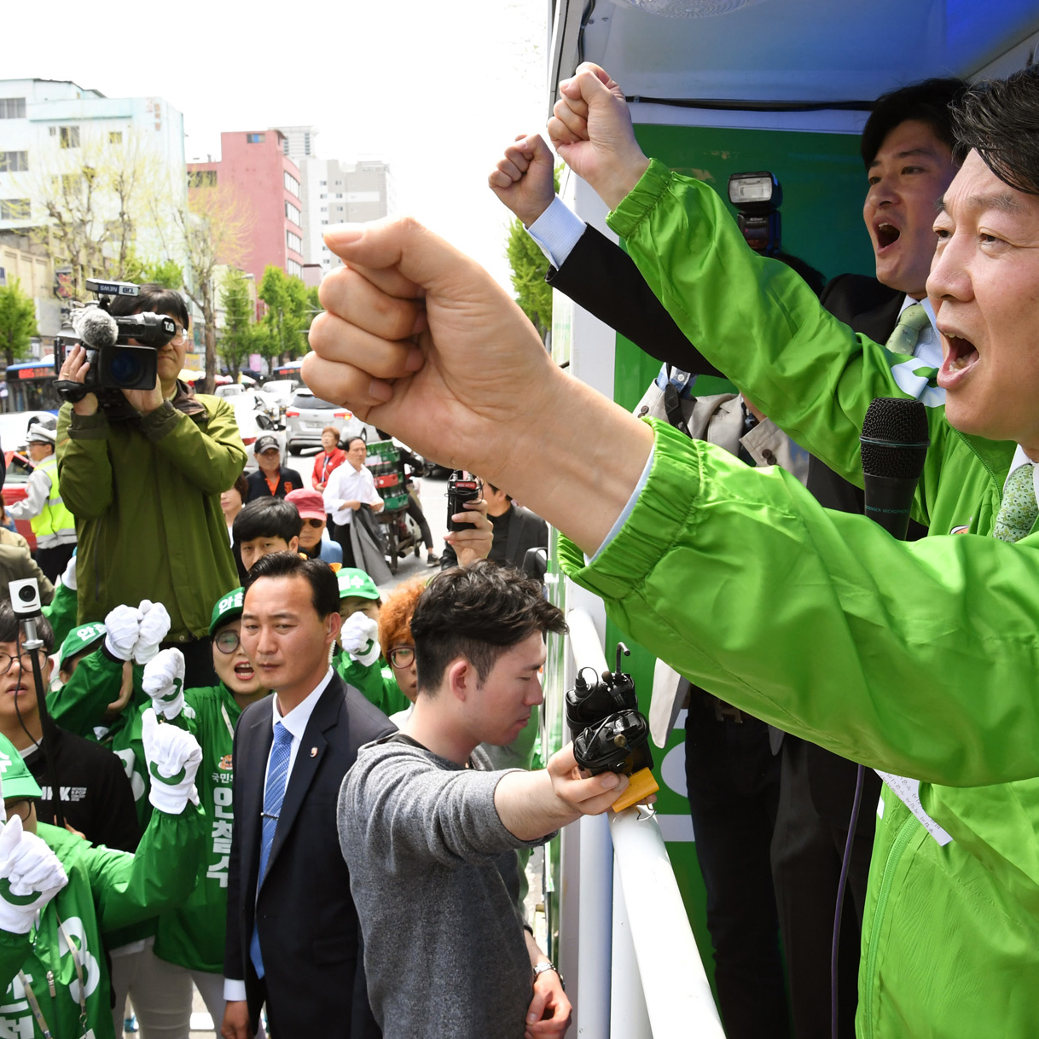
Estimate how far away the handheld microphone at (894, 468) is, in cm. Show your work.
Edge pixels: (911, 398), (883, 528)
Actual size across the view ≈ 14.6 cm
Size in the image = √((911 − 883)² + (528 − 398)²) = 133 px
Focal length ≈ 1070 px
Depth = focal length × actual size / size in the image = 1070 × 14.6 / 133 = 117.5 cm
